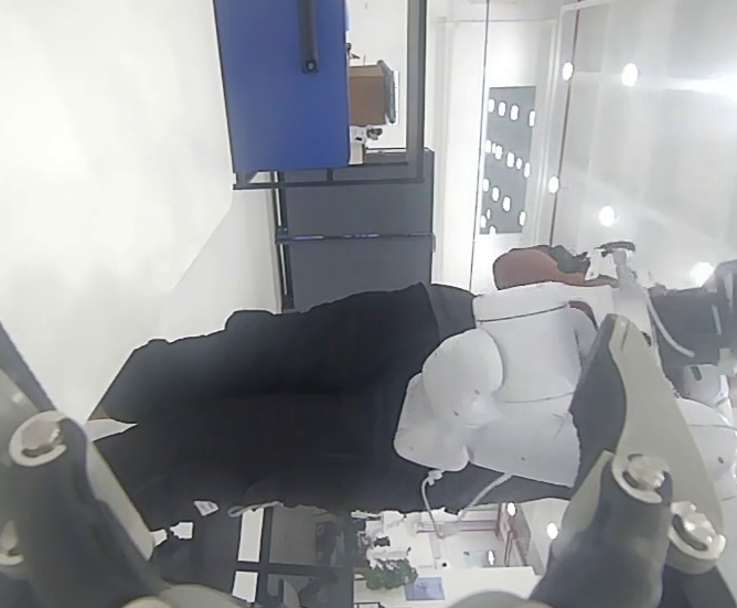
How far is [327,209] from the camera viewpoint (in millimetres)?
4536

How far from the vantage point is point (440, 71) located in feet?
22.97

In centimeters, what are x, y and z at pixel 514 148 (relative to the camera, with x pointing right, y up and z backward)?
(200.0, 212.9, -725.8)

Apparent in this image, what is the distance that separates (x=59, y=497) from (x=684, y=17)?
22.589 feet

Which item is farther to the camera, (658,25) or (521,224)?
(521,224)

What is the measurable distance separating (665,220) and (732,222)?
30.91 inches

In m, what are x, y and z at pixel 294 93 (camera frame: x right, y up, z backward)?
(-0.101, 0.285, -0.704)

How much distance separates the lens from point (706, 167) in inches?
207.14

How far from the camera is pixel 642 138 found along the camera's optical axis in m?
6.02

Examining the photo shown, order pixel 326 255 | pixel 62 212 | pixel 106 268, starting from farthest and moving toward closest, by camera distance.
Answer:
1. pixel 326 255
2. pixel 106 268
3. pixel 62 212

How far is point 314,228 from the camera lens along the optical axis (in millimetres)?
4583

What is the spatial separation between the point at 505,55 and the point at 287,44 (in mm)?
7217

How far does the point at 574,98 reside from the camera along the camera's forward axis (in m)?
7.04

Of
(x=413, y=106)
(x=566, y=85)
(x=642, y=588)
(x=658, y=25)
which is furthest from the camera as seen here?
(x=566, y=85)

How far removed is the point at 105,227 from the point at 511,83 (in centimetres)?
765.7

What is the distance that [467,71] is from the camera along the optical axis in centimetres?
701.2

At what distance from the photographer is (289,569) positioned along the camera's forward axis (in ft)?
5.81

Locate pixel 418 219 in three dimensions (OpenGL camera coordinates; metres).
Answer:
(0.439, 0.745, -4.650)

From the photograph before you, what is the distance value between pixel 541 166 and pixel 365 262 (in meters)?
3.86

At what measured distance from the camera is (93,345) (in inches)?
11.34

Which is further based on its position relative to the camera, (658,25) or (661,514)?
(658,25)

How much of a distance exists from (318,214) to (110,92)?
428.3 centimetres

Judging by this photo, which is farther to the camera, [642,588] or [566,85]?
[566,85]
